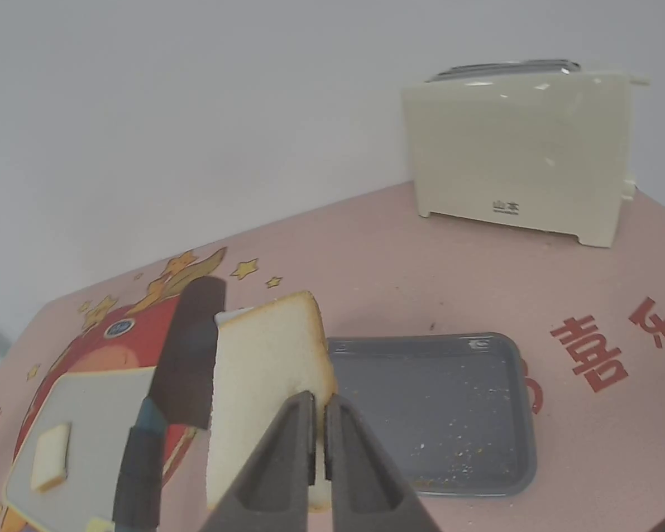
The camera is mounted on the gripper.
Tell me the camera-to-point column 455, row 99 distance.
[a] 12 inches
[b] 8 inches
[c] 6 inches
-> [b]
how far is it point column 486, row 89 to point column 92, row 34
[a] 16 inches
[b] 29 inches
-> [a]
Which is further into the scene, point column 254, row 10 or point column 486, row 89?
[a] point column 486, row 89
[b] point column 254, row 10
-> [b]
